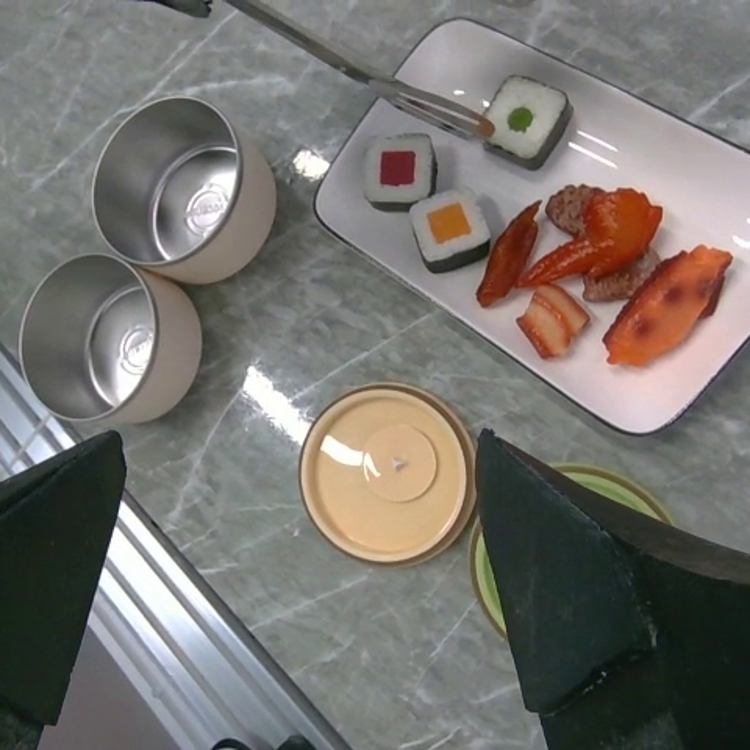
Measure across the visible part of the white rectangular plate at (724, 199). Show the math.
True size: about 15.5 cm
Edge pixels: (484, 337), (646, 103)
Apparent size = sqrt((646 - 484)^2 + (337 - 103)^2) = 285 px
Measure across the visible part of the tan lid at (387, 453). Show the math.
True size: about 10.9 cm
Edge pixels: (387, 385), (387, 563)
Apparent size = 563 - 385 = 178 px
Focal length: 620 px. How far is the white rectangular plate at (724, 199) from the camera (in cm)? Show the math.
Depth = focal length * true size / apparent size = 620 * 15.5 / 285 = 33.7 cm
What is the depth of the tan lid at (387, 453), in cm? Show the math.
Depth = focal length * true size / apparent size = 620 * 10.9 / 178 = 38.0 cm
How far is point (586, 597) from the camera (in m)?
0.086
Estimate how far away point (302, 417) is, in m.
0.418
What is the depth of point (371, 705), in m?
0.381
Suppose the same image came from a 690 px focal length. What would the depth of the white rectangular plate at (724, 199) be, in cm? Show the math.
Depth = focal length * true size / apparent size = 690 * 15.5 / 285 = 37.5 cm
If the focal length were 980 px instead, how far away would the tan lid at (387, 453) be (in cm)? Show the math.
Depth = focal length * true size / apparent size = 980 * 10.9 / 178 = 60.0 cm
